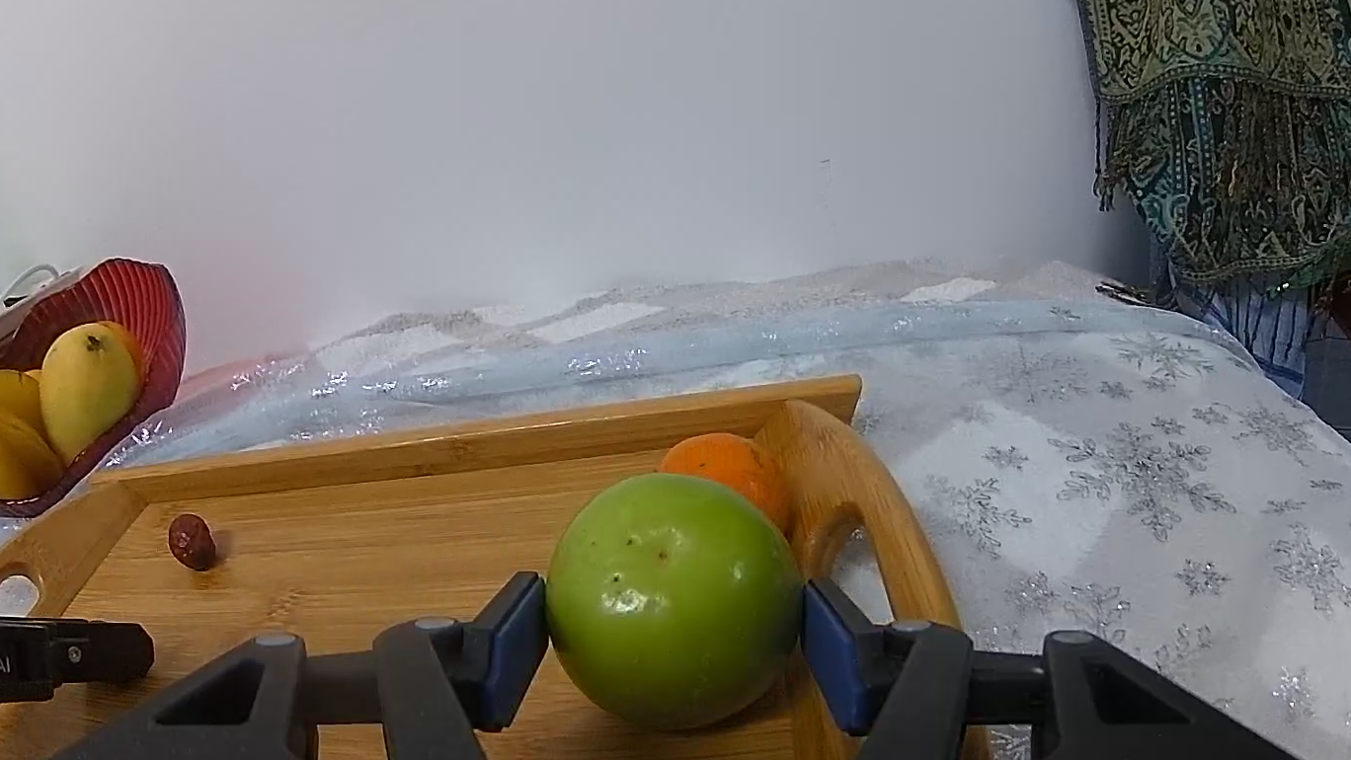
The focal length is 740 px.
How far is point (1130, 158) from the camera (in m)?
0.411
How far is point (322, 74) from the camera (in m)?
0.500
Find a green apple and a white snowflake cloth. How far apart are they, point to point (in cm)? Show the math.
Green apple: at (675, 612), depth ≈ 12.1 cm
White snowflake cloth: at (1178, 494), depth ≈ 22.3 cm
Offset in the image plane ≈ 18.4 cm
Depth offset = 22.3 - 12.1 = 10.2 cm
Straight-line distance = sqrt(offset in the image plane^2 + depth offset^2) = sqrt(18.4^2 + 10.2^2) = 21.0 cm
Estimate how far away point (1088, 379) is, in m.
0.307
